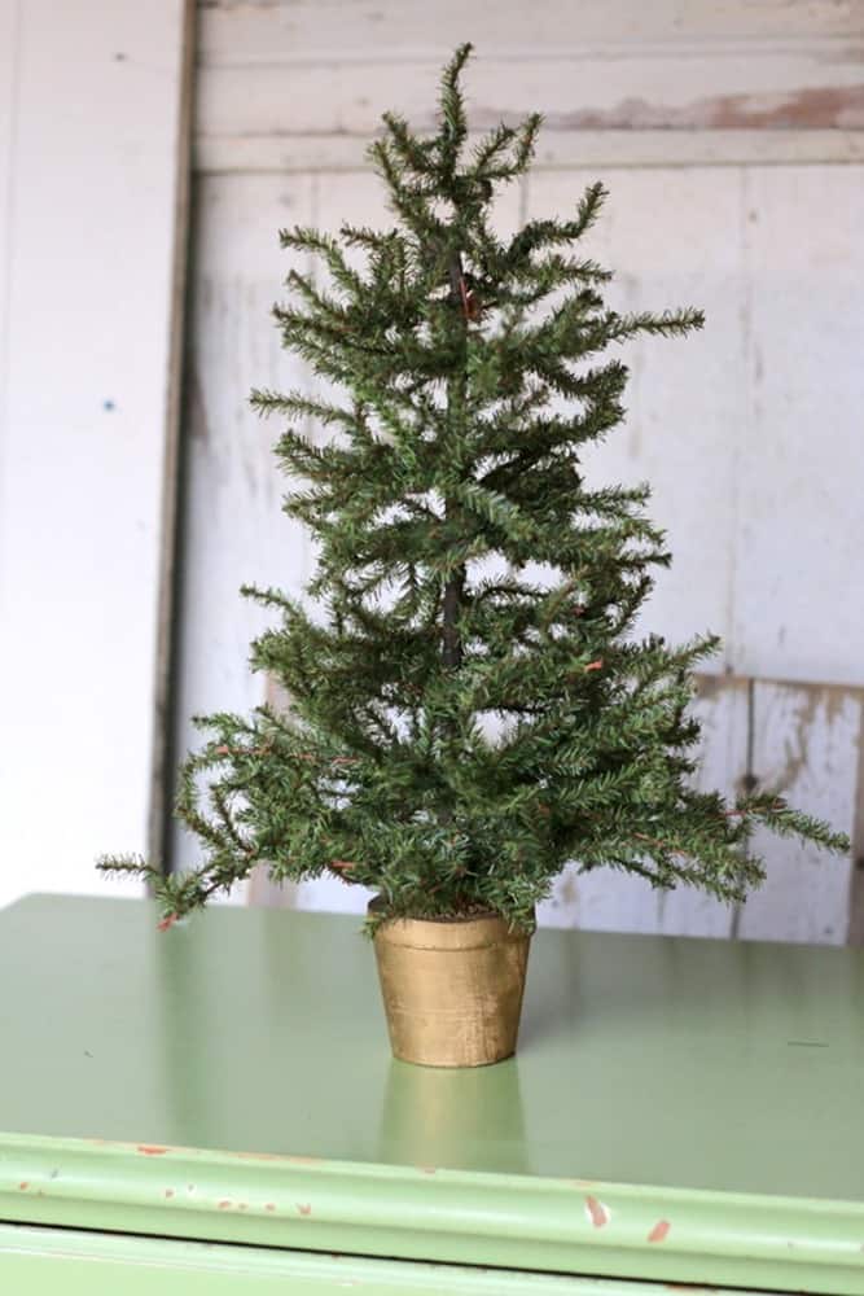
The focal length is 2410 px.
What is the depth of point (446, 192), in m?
1.570
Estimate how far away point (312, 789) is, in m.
1.562
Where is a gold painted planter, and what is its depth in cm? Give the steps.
Position in the image: (452, 988)
Edges: (420, 919), (485, 1065)
Apparent size = √((485 - 420)² + (1065 - 919)²) = 160 px
True size ≈ 10.4 cm
Depth = focal length · true size / apparent size = 2410 · 10.4 / 160 = 156.7 cm
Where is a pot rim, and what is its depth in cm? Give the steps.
Position in the image: (446, 931)
Edges: (376, 928), (531, 935)
Apparent size = √((531 - 376)² + (935 - 928)²) = 155 px
True size ≈ 9.9 cm
Depth = focal length · true size / apparent size = 2410 · 9.9 / 155 = 153.9 cm
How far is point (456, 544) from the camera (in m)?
1.537
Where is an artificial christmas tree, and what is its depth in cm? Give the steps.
Position in the image: (460, 582)
Edges: (452, 61), (499, 1049)
Apparent size = √((499 - 452)² + (1049 - 61)²) = 989 px
True size ≈ 63.7 cm
Depth = focal length · true size / apparent size = 2410 · 63.7 / 989 = 155.2 cm
